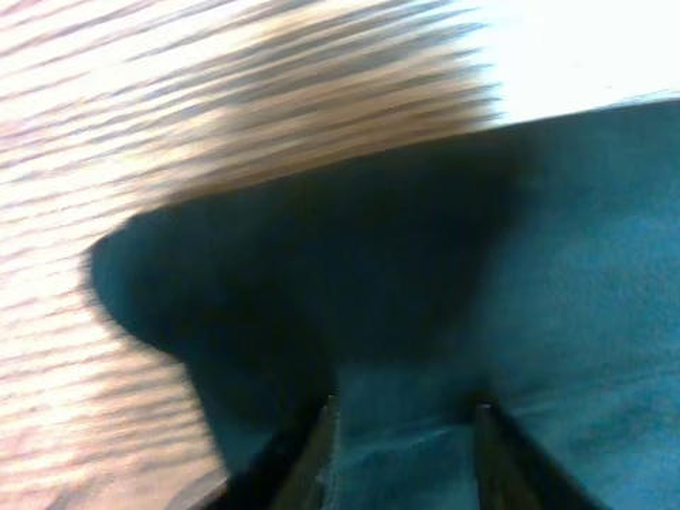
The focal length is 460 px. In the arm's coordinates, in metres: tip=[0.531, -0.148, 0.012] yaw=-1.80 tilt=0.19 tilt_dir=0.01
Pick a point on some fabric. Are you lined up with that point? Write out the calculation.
Fabric: at (592, 262)
Spot straight below the gripper: (407, 389)
Gap right in the image ~ 0.039 m
Gap up in the image ~ 0.031 m
Image right, in the arm's axes = (cos(yaw), sin(yaw)) = (cos(-1.80), sin(-1.80)) = (-0.227, -0.974)
Image up, in the arm's axes = (-sin(yaw), cos(yaw)) = (0.974, -0.227)
Move = gap right * image right + gap up * image up = 0.039 * (-0.227, -0.974) + 0.031 * (0.974, -0.227) = (0.021, -0.045) m
New position = tip + move = (0.531, -0.148) + (0.021, -0.045) = (0.552, -0.193) m
Length of the move = sqrt(0.021**2 + (-0.045)**2) = 0.050 m
Lined up (within 0.02 m)? 0.050 >= 0.02, so no
